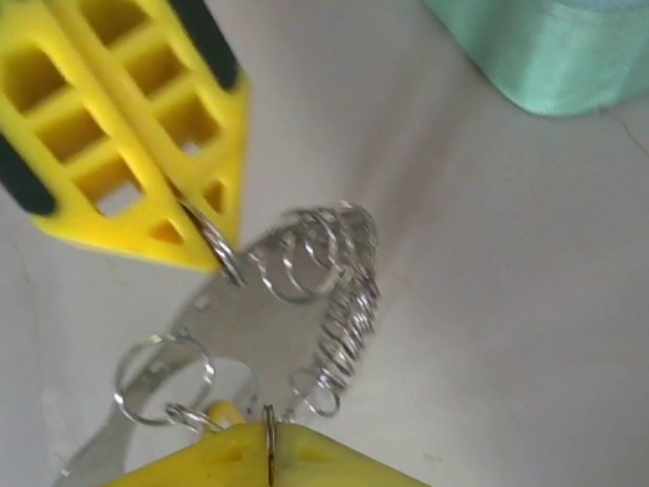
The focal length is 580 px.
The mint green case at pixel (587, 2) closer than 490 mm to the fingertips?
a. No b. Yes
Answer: b
